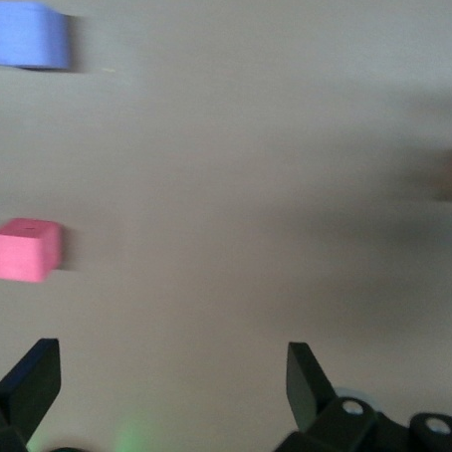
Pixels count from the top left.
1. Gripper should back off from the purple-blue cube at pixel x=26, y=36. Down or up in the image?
down
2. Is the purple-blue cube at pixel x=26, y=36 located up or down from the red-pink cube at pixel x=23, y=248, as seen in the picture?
up
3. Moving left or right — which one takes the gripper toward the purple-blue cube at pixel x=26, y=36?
left
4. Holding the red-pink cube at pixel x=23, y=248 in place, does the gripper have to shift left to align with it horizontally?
Yes
